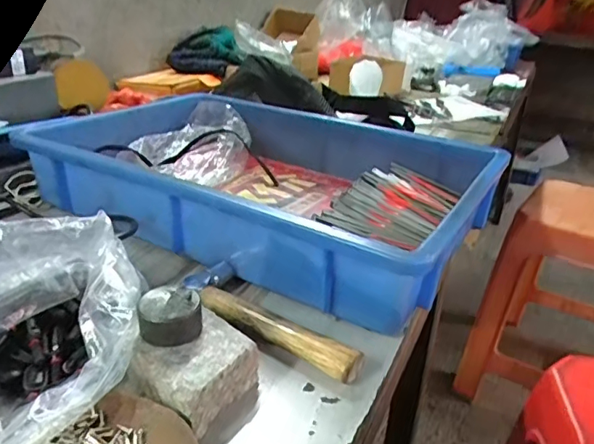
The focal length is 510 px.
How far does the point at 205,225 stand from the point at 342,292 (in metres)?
0.124

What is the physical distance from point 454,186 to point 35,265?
16.40 inches

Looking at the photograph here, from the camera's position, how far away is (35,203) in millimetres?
541

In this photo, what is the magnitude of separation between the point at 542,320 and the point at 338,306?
3.735 feet

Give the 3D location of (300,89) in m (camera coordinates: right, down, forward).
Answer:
(0.006, -0.182, 0.705)

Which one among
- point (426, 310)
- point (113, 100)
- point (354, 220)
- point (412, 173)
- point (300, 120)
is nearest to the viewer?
point (426, 310)

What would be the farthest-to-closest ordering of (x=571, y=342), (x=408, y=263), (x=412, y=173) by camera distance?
(x=571, y=342) > (x=412, y=173) > (x=408, y=263)

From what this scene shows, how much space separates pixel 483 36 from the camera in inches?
50.87

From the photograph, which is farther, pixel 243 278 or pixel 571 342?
pixel 571 342

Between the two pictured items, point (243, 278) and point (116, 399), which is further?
point (243, 278)

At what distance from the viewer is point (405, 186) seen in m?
0.530

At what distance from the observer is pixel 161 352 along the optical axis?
11.96 inches

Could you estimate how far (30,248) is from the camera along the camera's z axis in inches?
12.40

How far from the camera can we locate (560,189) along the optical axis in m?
1.122

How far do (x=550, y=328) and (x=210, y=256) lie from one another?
1.183 meters

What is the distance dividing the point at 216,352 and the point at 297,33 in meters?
1.044

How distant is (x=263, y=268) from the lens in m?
0.401

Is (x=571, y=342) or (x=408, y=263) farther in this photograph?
(x=571, y=342)

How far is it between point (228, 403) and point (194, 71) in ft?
2.459

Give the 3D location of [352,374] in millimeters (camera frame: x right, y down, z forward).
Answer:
(36, 98, 328)

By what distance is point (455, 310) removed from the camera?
1.923 meters

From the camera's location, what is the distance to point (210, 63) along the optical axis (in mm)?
918

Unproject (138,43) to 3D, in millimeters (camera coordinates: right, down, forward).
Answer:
(-275, -309, 890)
